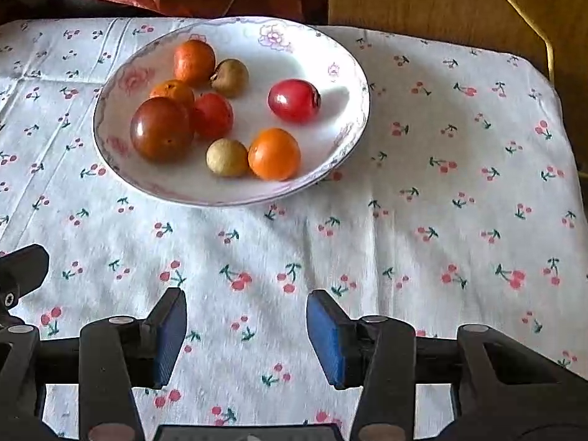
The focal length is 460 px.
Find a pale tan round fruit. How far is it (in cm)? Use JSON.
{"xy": [228, 157], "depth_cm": 27.1}
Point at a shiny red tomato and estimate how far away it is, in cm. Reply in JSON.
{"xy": [295, 100], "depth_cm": 29.1}
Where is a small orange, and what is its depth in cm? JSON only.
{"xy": [172, 90], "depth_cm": 30.5}
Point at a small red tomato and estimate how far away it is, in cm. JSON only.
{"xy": [214, 116], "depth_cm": 29.2}
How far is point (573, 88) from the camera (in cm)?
34.9
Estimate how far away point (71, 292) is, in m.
0.251
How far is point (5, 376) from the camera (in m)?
0.066
